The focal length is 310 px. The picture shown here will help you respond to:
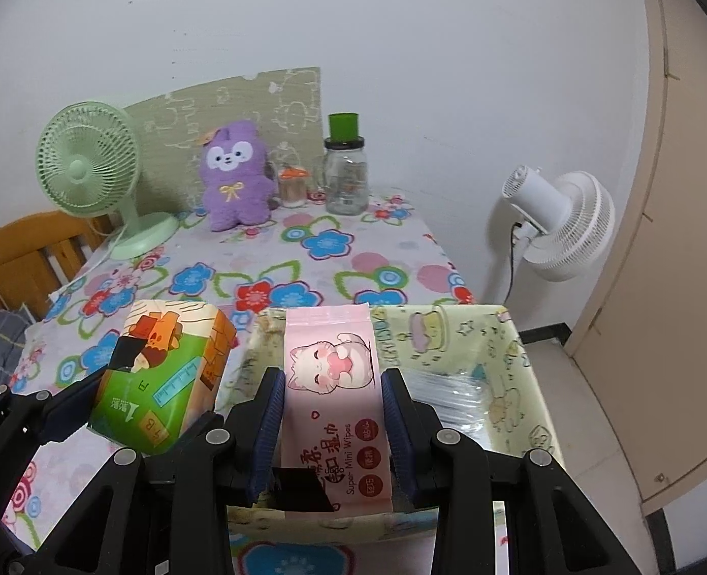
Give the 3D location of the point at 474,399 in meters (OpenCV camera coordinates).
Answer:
(0.097, 0.087, 0.225)

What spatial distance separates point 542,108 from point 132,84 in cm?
96.1

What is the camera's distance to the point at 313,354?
12.6 centimetres

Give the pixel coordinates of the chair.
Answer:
[25,255]

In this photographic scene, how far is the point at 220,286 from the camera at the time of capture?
0.411 metres

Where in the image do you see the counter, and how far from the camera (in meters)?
(335,249), 0.476 meters

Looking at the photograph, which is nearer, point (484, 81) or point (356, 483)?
point (356, 483)

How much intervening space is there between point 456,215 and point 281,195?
445 millimetres

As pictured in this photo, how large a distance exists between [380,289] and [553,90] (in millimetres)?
729

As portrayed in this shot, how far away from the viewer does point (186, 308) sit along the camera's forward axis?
12.3 centimetres

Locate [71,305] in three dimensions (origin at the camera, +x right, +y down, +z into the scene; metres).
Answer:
(-0.492, 0.026, 0.382)

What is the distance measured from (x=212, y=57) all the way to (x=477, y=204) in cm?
71.2

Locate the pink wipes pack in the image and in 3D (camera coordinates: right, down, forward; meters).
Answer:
[335,396], at (-0.007, 0.041, 0.114)

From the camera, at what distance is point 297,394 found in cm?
11.5

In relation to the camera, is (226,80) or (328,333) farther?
(226,80)

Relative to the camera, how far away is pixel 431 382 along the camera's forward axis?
0.244m

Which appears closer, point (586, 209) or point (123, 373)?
point (123, 373)

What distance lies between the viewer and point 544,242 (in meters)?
0.623

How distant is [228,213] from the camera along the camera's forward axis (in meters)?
0.526

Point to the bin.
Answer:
(522, 356)

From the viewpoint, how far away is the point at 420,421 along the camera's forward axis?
0.282 feet
